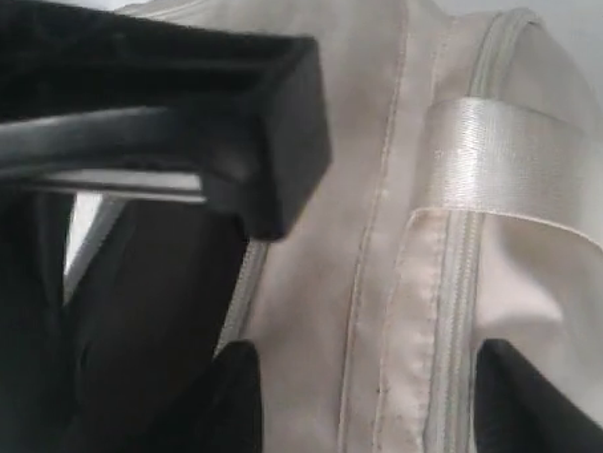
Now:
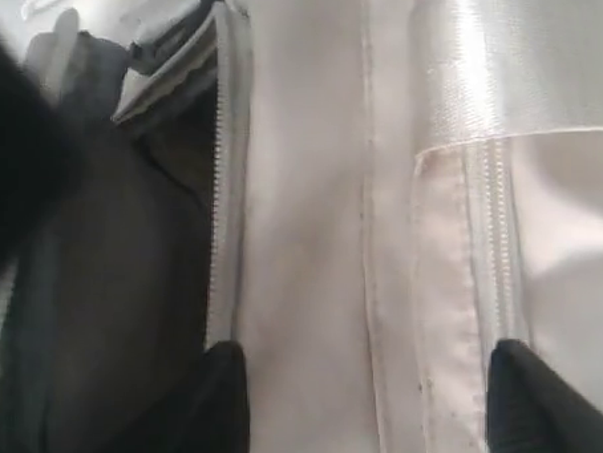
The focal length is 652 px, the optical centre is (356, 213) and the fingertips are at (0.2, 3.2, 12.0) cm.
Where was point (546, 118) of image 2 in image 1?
[514, 206]
